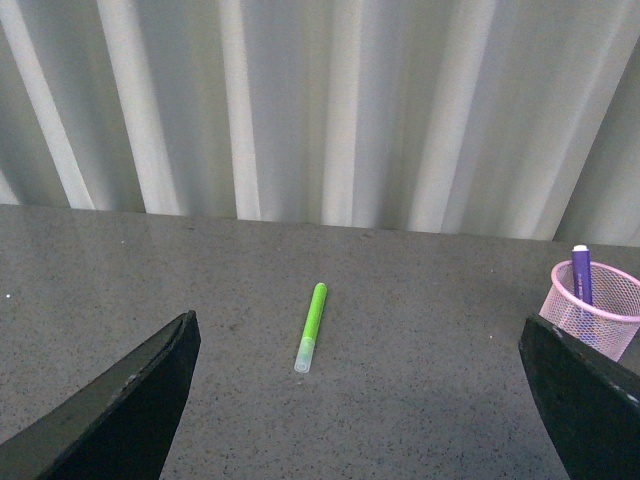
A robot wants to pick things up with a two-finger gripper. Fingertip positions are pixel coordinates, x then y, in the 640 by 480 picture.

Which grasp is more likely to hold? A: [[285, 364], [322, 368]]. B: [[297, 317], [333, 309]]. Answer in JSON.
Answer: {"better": "B", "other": "off_balance"}

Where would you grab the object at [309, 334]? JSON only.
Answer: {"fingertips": [[297, 323], [328, 327]]}

